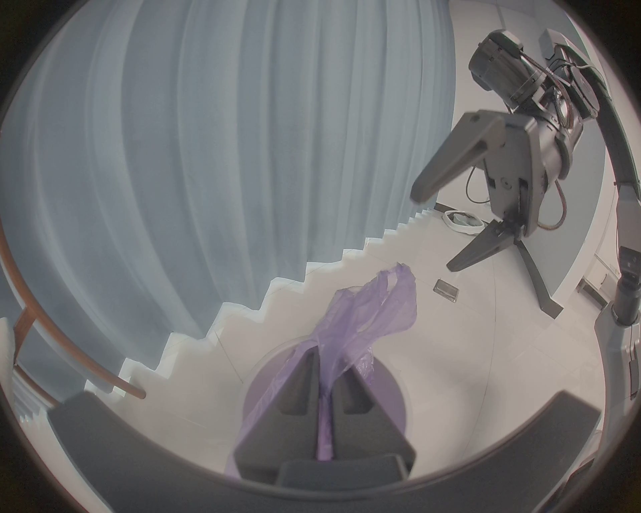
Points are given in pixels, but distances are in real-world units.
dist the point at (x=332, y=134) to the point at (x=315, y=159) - 0.096 m
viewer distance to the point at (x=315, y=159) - 0.516 m
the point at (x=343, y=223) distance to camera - 0.699 m
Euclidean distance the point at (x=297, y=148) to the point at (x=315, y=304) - 0.523 m
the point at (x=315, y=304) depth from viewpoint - 0.645 m
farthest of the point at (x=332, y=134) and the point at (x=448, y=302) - the point at (x=448, y=302)
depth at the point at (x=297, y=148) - 0.405 m
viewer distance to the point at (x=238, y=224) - 0.364 m
